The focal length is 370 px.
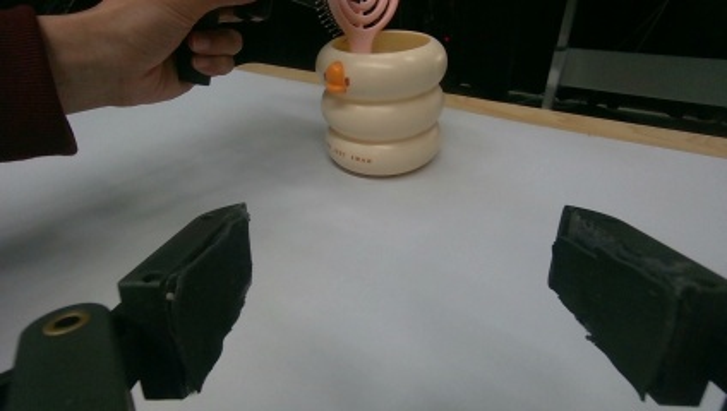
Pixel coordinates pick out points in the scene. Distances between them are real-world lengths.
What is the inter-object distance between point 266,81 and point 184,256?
0.533m

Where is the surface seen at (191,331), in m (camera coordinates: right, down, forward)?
(-0.031, 0.023, 0.067)

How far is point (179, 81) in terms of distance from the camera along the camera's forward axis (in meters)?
0.271

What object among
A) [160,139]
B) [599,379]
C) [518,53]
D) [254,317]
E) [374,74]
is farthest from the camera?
[518,53]

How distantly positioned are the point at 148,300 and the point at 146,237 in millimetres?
238

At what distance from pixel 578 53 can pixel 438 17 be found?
0.645 meters

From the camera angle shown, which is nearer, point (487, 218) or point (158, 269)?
point (158, 269)

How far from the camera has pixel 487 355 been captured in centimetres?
17.8

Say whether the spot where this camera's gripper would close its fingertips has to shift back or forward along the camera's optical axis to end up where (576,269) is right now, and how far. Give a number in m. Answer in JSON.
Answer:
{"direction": "back", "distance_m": 0.031}

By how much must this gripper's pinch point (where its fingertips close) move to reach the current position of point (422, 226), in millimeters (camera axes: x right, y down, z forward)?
(32, 9, 147)

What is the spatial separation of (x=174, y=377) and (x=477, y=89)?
1.916m

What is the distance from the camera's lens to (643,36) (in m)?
1.418

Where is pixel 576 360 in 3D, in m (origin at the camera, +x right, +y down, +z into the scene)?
(0.100, 0.073, 0.173)

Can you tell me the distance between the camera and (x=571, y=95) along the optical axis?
5.552 feet

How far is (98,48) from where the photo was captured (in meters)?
0.217

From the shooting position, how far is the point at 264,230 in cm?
26.5

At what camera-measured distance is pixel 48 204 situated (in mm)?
309

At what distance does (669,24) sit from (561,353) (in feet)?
5.699

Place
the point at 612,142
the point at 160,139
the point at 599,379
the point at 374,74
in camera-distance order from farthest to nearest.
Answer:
1. the point at 160,139
2. the point at 612,142
3. the point at 374,74
4. the point at 599,379

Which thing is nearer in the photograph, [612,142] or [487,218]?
[487,218]

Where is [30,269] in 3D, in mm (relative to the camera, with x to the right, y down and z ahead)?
(-220, 43, 245)

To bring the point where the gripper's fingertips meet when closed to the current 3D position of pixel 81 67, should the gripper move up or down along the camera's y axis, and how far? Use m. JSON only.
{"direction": "up", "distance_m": 0.087}

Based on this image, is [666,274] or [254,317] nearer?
[666,274]

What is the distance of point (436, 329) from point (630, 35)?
1754 mm

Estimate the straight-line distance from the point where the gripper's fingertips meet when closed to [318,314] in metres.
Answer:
0.111

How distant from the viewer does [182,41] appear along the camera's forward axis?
0.260 meters

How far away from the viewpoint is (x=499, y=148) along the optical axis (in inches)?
13.55
